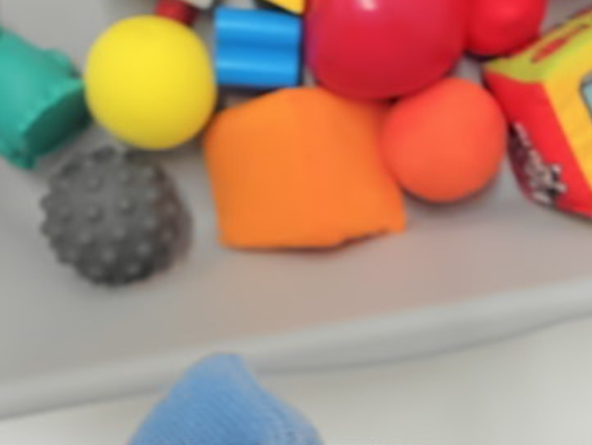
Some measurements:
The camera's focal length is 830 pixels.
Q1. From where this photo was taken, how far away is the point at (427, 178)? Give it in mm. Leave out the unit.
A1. 396

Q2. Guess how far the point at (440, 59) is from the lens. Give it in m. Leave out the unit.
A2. 0.378

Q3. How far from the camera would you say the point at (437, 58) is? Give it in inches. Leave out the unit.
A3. 14.8

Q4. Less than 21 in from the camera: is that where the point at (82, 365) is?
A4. Yes

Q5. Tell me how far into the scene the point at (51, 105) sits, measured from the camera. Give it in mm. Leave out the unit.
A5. 387

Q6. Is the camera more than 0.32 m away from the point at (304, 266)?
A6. Yes

